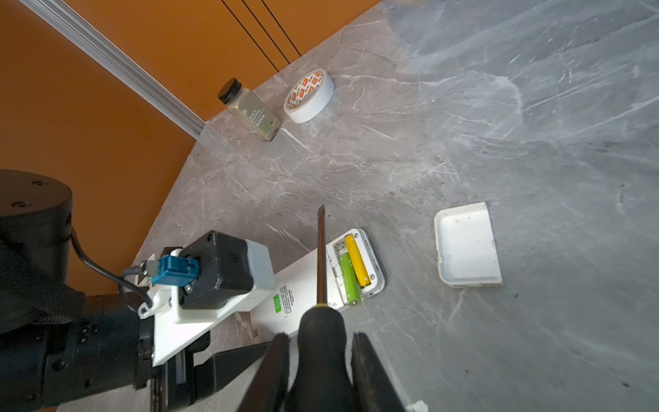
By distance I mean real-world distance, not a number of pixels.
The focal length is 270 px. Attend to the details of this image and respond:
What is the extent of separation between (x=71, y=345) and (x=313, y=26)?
59.9cm

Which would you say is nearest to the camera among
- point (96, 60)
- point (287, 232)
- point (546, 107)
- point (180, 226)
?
point (546, 107)

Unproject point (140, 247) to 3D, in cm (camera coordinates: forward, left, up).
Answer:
(62.8, 45.8, -9.2)

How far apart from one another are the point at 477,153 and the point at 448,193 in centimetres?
4.1

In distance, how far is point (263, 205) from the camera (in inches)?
15.23

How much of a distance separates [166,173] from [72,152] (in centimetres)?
19.4

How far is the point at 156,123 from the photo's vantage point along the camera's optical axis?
0.71 m

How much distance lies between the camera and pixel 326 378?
71 millimetres

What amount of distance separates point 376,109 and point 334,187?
11.4 centimetres

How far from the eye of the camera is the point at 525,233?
0.18 metres

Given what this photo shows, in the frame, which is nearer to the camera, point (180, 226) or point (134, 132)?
point (180, 226)

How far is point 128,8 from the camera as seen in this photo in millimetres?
560

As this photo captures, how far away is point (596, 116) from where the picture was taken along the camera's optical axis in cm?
19.2

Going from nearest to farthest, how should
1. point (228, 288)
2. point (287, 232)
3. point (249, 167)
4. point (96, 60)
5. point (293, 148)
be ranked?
point (228, 288)
point (287, 232)
point (293, 148)
point (249, 167)
point (96, 60)

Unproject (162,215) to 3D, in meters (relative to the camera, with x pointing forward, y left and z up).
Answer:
(0.633, 0.408, -0.021)

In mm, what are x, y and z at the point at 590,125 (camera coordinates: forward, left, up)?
(191, -183, 53)

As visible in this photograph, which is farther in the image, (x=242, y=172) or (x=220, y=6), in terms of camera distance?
(x=220, y=6)

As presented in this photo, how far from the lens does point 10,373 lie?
134mm

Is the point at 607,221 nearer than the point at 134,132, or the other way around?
the point at 607,221

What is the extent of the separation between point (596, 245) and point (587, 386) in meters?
0.07

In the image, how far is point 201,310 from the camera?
5.68 inches

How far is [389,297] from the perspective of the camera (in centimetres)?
21.6

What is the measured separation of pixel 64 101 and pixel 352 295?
2.468 ft
